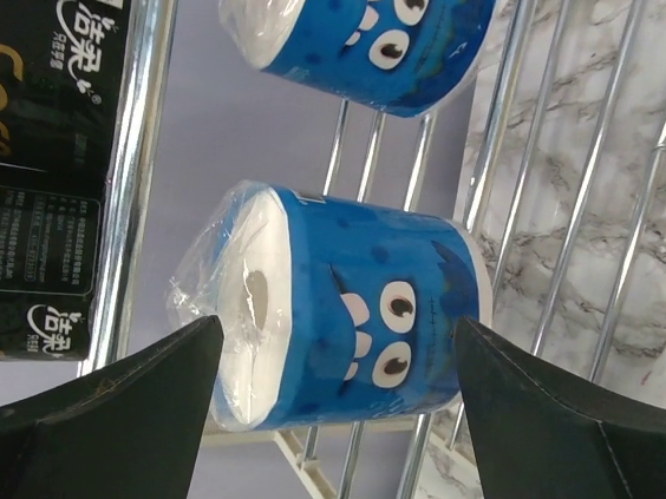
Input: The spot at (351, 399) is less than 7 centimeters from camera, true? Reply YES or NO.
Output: NO
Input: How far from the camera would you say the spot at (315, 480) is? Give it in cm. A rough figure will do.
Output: about 35 centimeters
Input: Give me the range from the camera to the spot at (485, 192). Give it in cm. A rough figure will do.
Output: about 24 centimeters
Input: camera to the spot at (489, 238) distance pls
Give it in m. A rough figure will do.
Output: about 0.48 meters
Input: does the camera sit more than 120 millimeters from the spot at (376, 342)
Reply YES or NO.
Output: YES
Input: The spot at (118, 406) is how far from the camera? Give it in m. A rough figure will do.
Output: about 0.09 meters
